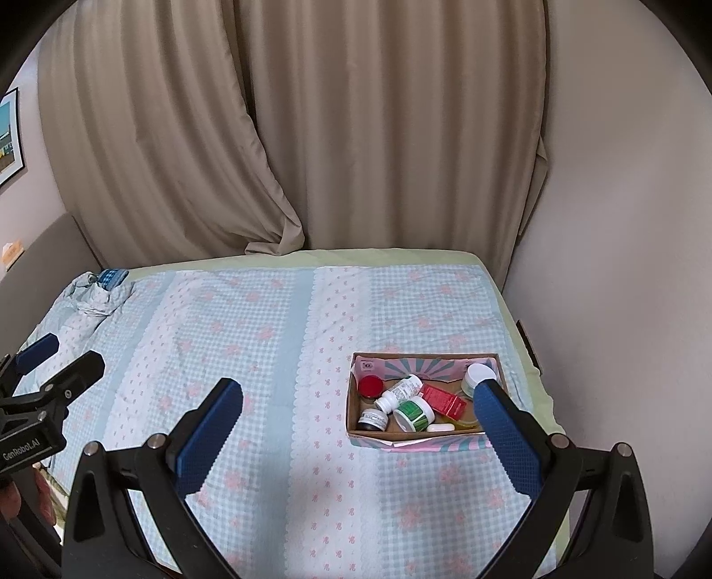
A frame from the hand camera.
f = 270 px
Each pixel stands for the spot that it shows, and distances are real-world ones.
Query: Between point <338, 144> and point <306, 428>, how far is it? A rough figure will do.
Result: approximately 79cm
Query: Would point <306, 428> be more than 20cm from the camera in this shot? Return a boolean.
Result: true
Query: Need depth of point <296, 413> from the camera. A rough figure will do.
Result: approximately 55cm
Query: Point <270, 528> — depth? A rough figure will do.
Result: approximately 36cm
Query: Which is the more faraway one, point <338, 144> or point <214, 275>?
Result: point <214, 275>
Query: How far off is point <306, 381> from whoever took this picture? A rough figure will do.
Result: approximately 60cm
